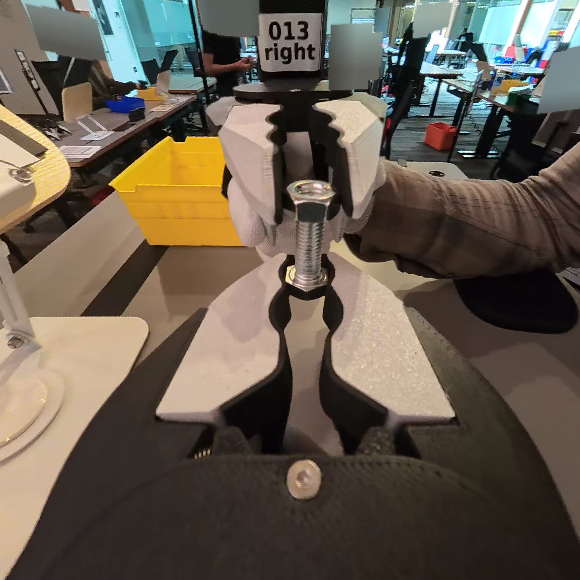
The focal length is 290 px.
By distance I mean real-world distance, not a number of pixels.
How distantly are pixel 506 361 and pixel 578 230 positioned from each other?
17.2 centimetres

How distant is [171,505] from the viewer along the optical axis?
0.159 ft

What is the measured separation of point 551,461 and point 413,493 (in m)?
0.28

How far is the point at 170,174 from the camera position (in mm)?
524

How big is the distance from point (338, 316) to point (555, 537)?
63 millimetres

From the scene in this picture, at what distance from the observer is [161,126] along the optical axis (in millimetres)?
2992

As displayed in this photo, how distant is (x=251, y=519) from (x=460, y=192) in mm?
318

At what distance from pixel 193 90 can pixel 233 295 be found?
4543 millimetres

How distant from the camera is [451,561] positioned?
0.133ft

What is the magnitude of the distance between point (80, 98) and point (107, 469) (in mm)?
2906

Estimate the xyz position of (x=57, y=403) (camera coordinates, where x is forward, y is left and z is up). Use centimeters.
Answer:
(26.9, 20.3, -9.9)

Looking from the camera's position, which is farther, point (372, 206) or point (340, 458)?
point (372, 206)

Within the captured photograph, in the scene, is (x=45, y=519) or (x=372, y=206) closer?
(x=45, y=519)

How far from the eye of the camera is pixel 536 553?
1.59 inches

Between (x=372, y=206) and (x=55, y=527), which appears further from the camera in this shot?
(x=372, y=206)

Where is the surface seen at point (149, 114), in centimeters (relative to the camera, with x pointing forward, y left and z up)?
(283.9, 136.2, 174.7)

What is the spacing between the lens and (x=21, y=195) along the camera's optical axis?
0.21 m

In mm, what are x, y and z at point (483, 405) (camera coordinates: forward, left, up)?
(63, -44, -26)

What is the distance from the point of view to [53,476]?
23.2 cm

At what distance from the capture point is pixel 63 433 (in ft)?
0.83

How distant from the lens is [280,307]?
103 mm
